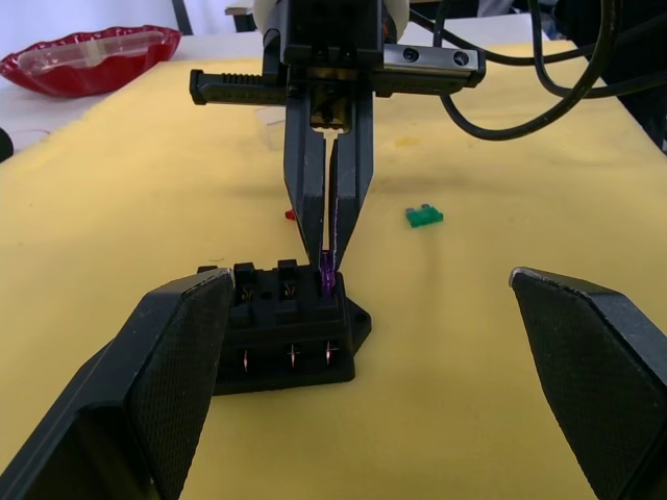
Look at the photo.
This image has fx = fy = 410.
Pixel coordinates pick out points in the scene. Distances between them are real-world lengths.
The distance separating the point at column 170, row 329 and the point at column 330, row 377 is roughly 10 cm.
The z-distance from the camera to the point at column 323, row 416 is 15 cm.
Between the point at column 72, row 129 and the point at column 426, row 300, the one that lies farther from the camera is the point at column 72, row 129.
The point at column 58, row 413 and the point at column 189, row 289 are 3 cm apart.
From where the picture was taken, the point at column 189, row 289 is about 8 cm away.
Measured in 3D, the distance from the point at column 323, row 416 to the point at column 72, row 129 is 42 cm.
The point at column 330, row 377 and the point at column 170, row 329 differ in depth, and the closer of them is the point at column 170, row 329.
